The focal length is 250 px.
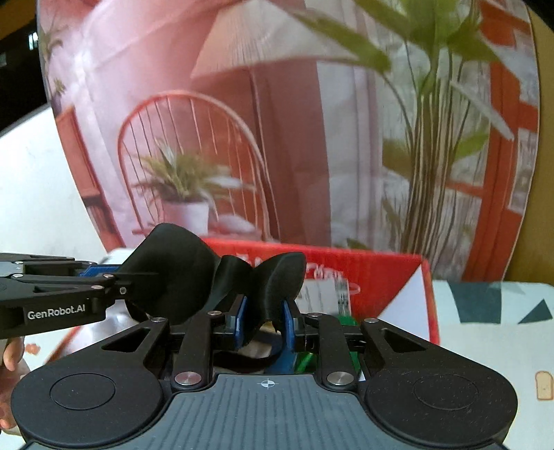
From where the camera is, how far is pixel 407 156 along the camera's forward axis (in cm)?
35.9

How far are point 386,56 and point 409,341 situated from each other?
393mm

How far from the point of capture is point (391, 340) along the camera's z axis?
77mm

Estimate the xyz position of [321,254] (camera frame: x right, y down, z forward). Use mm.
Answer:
(56, 12, 251)

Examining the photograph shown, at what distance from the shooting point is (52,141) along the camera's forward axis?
75.6 cm

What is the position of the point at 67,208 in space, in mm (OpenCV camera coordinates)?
(-865, -150, 894)

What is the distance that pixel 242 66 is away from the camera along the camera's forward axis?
1.195 ft

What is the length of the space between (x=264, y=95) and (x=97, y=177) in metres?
0.591

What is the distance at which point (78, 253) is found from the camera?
0.982 metres

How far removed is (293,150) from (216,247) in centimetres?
23.7

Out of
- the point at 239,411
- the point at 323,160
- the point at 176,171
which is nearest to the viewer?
the point at 239,411

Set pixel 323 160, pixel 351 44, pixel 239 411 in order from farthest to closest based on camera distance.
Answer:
pixel 323 160
pixel 351 44
pixel 239 411

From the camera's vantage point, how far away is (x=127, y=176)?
61.5 centimetres

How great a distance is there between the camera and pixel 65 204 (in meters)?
0.880

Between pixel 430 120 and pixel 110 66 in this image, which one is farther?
pixel 110 66

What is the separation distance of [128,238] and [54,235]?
49.8 centimetres

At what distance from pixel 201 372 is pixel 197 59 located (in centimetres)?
49.5

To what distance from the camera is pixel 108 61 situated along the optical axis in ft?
1.382

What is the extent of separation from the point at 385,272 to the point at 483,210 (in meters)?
0.299

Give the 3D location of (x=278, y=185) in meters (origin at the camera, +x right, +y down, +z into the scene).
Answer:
(0.026, -0.108, 0.480)

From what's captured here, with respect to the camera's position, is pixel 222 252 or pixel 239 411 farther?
pixel 222 252

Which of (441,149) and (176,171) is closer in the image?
(441,149)

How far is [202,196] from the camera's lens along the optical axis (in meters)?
0.559
